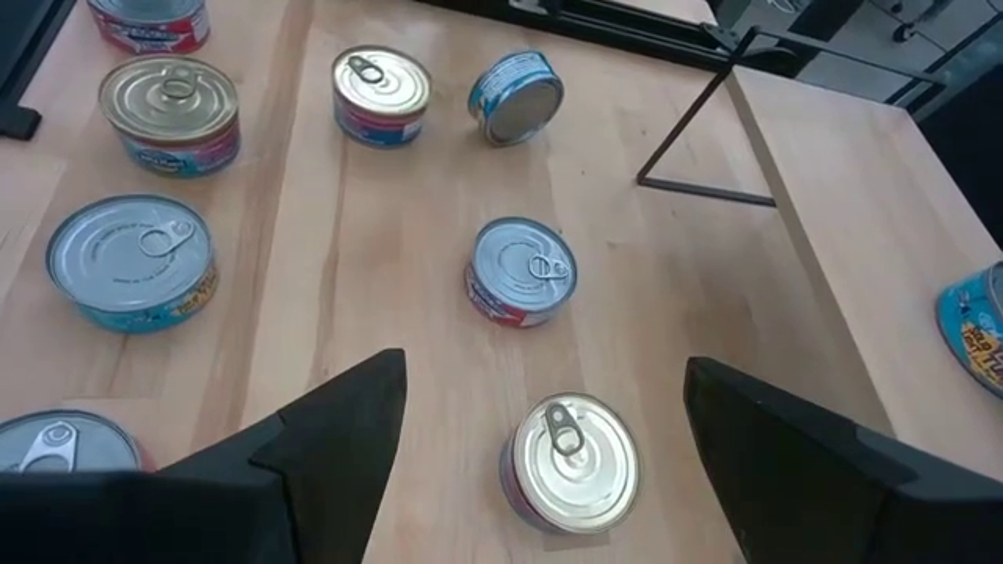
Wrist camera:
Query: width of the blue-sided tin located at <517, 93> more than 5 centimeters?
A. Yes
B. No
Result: A. Yes
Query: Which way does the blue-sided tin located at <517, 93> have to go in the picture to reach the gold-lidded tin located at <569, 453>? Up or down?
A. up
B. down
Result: B. down
